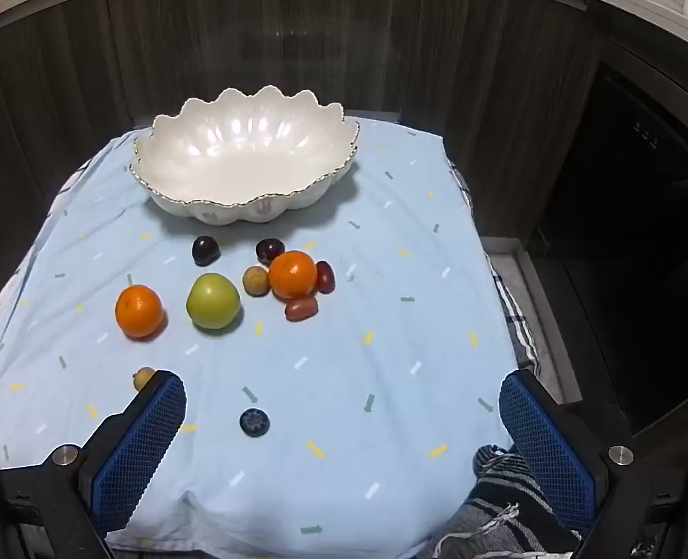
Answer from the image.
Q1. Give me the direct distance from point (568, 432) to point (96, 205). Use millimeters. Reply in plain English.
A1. The direct distance between point (568, 432) and point (96, 205) works out to 536 millimeters.

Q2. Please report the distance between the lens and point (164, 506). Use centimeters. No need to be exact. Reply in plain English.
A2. In camera coordinates, point (164, 506) has a depth of 22 centimeters.

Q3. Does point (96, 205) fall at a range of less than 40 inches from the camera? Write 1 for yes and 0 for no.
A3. 1

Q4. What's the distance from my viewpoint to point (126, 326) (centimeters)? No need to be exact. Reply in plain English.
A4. The range from the camera to point (126, 326) is 30 centimeters.

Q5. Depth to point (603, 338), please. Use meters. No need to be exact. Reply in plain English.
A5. Along the camera's viewing axis, point (603, 338) is 0.67 meters out.

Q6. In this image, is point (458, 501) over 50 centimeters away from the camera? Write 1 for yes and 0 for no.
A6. 0

